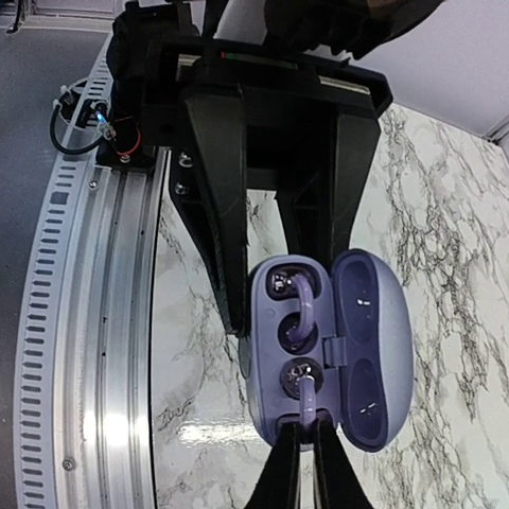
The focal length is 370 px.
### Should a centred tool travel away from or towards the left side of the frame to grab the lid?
away from

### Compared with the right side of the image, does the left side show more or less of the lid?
less

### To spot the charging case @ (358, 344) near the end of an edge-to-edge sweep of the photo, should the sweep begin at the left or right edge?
left

